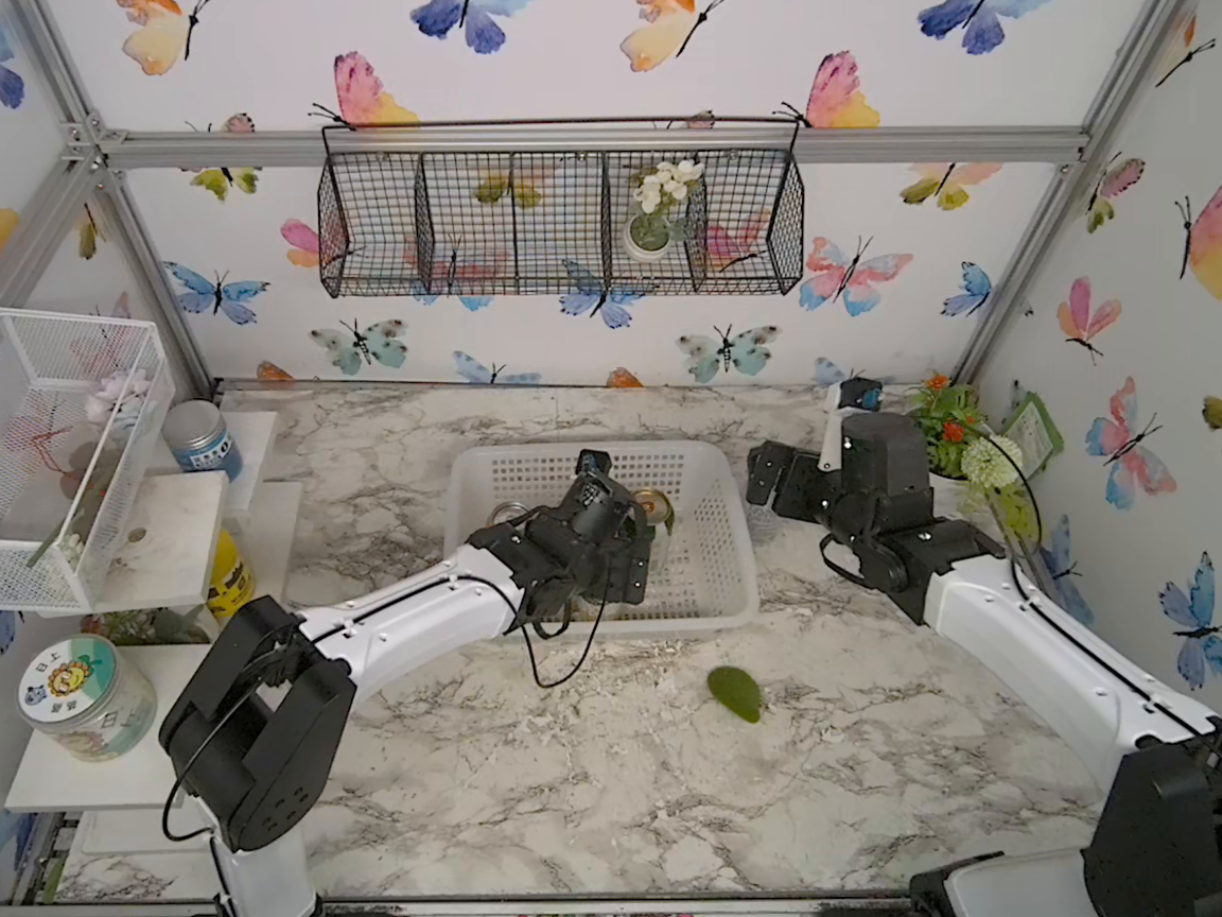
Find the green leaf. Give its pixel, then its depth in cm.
(739, 694), 91.1 cm
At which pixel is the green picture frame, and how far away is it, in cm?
(1033, 426), 110.4 cm
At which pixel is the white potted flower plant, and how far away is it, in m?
(963, 455), 0.962 m
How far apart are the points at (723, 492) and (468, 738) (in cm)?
41.9
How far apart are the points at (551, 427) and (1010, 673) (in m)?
0.737
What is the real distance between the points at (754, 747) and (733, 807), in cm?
7.0
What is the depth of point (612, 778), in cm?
86.2
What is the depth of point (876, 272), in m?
1.109
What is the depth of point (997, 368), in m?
1.215
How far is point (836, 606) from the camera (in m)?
0.994
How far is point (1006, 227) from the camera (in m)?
1.065
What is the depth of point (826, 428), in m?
1.181
